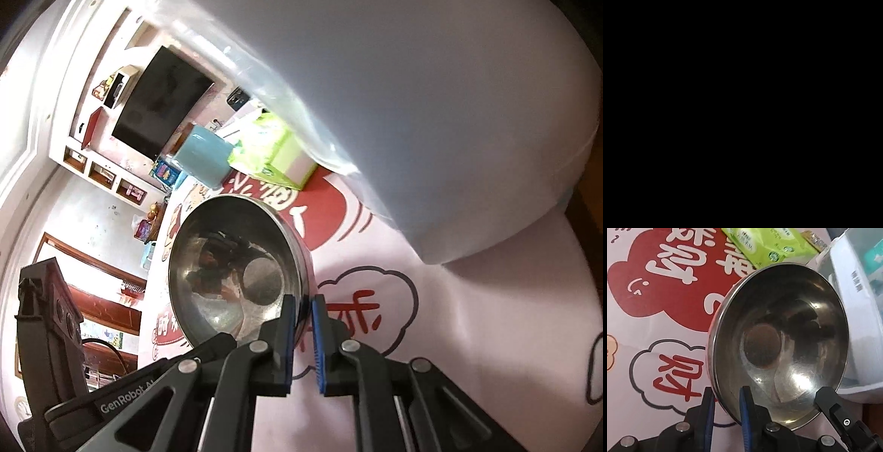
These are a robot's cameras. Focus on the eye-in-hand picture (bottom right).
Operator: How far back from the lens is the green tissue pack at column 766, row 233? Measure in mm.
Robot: 223 millimeters.
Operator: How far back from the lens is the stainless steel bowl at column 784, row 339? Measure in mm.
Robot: 165 millimeters.
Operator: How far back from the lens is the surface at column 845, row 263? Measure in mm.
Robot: 205 millimeters.
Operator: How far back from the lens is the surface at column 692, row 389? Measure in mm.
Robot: 174 millimeters.
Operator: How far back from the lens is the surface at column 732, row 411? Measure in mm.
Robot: 117 millimeters.
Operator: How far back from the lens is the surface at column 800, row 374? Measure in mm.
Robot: 162 millimeters.
